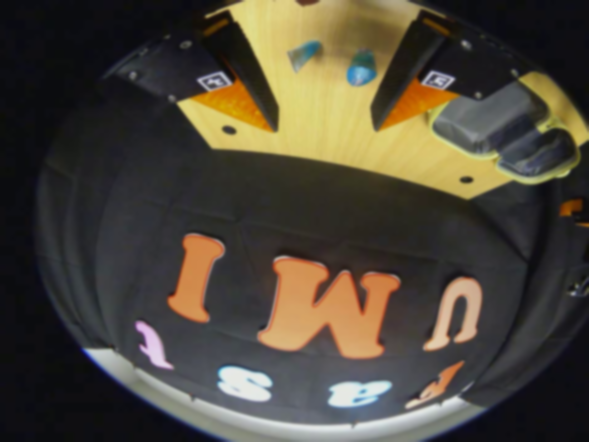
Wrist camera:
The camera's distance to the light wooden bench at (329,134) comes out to 474 mm.
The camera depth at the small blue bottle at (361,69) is 158 mm.
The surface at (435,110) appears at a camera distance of 223 mm.
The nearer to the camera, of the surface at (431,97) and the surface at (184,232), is the surface at (431,97).
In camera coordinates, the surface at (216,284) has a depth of 489 mm.
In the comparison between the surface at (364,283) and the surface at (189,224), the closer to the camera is the surface at (364,283).
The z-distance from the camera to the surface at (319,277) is 478 mm.
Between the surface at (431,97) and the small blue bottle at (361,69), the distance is 151 mm.
